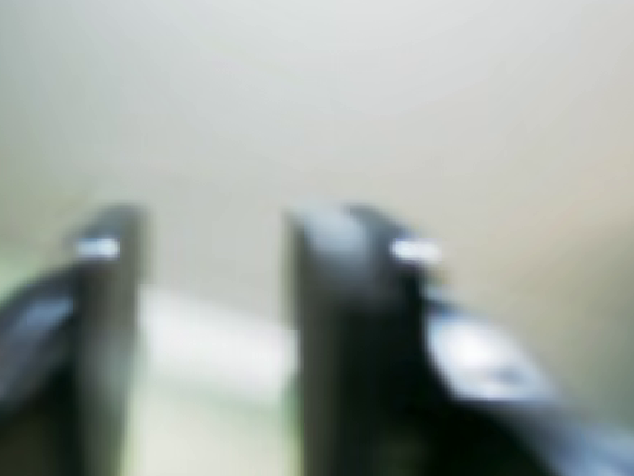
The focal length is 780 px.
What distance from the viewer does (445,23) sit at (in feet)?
1.828

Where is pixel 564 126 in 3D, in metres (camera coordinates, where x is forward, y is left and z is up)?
(0.600, -0.176, 0.079)

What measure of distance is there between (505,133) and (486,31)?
0.078 meters

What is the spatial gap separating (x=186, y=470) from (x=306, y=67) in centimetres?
29.3

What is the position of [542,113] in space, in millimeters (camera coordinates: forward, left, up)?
(594, -159, 88)

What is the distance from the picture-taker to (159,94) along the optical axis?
56.7 centimetres

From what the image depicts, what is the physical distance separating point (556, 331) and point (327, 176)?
0.812ft

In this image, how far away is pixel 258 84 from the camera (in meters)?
0.569

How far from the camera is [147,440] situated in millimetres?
531

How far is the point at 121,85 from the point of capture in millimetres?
561

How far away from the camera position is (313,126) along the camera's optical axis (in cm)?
58.7

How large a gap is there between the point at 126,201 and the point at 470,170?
0.869ft

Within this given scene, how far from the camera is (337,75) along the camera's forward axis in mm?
570

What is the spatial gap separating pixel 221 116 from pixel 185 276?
143 mm

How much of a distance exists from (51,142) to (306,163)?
19.3 cm

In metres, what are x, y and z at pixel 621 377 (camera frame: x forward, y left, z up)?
(0.720, -0.266, -0.125)

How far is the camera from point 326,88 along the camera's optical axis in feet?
1.884

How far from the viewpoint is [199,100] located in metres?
0.570
